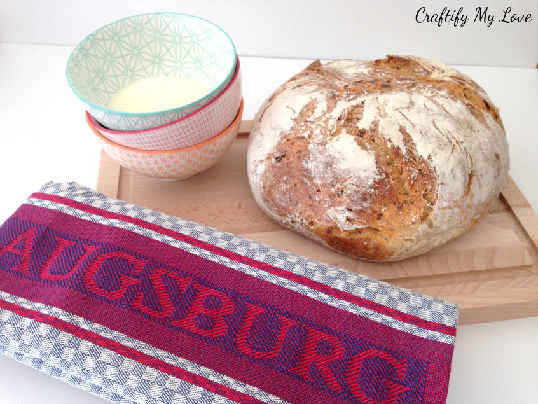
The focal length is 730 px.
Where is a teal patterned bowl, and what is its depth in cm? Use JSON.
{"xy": [149, 60], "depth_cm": 63.2}
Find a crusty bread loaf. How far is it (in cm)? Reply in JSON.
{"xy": [377, 155], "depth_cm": 52.7}
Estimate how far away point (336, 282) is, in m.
0.506
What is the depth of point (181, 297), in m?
0.493
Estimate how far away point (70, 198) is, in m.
0.546
